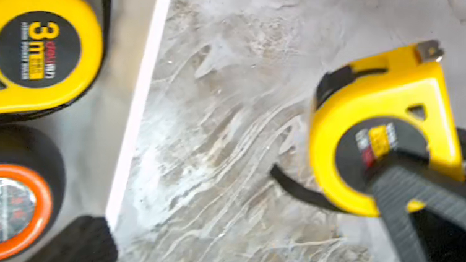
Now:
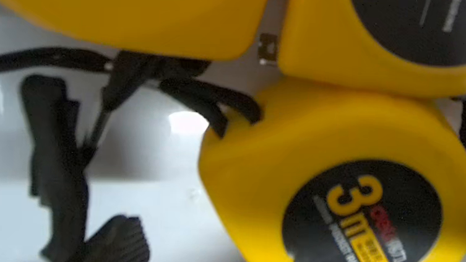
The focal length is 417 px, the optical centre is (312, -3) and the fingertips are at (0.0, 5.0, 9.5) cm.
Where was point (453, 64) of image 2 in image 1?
out of view
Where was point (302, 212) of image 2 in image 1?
[12, 29]
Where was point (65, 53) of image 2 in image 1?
out of view
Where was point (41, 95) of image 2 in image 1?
out of view
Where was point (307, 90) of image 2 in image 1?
out of view
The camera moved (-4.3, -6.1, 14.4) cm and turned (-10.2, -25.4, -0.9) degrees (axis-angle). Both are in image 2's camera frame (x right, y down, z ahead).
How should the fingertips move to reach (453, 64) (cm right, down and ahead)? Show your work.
Match in image 1: out of view, so can't triangulate
Estimated depth ≈ 7.8 cm
Right of the camera = (x - centre x) · depth / focal length = (453 - 312) · 7.8 / 417 = 2.6 cm
Down from the camera = (y - centre y) · depth / focal length = (64 - (-3)) · 7.8 / 417 = 1.3 cm
Offset = (right, down, depth) - fingertips = (2.6, 1.3, 7.8) - (0.0, 5.0, 9.5) = (2.6, -3.7, -1.7) cm
Would the fingertips close on that exact spot? no
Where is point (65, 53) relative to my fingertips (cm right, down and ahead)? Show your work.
Match in image 1: out of view, so can't triangulate
Estimated depth ≈ 8.9 cm
Right of the camera = (x - centre x) · depth / focal length = (65 - 312) · 8.9 / 417 = -5.3 cm
Down from the camera = (y - centre y) · depth / focal length = (53 - (-3)) · 8.9 / 417 = 1.2 cm
Offset = (right, down, depth) - fingertips = (-5.3, 1.2, 8.9) - (0.0, 5.0, 9.5) = (-5.3, -3.8, -0.6) cm
Would the fingertips close on that exact spot? no
